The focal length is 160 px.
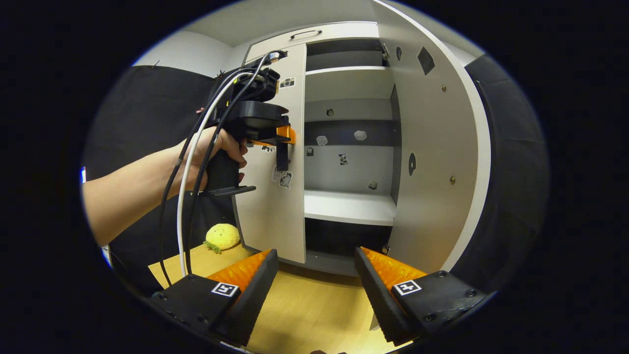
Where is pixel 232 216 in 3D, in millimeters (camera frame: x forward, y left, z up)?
(843, 512, -248)

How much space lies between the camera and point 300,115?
360mm

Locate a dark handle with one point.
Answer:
(306, 34)

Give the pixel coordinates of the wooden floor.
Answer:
(314, 315)

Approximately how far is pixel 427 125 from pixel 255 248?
596 millimetres

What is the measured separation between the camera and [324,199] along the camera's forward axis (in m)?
0.531

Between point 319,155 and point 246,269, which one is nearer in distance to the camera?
point 246,269

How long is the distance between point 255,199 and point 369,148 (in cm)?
45.9

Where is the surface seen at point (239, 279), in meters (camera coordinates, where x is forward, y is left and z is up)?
(0.083, 0.056, -0.082)

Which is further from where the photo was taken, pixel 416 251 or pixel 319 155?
pixel 319 155

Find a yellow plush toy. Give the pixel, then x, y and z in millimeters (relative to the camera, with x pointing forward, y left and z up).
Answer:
(222, 235), at (625, 455, -304)

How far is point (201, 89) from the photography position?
0.667 meters

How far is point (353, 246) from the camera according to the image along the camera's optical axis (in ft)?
1.807

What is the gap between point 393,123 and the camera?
49.4 centimetres

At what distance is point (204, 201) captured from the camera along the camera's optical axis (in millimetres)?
819

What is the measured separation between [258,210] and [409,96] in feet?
1.579

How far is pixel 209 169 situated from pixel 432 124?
288 mm

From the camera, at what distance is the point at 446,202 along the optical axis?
0.108 meters

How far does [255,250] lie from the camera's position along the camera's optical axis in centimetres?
47.9

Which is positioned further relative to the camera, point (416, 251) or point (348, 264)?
point (348, 264)
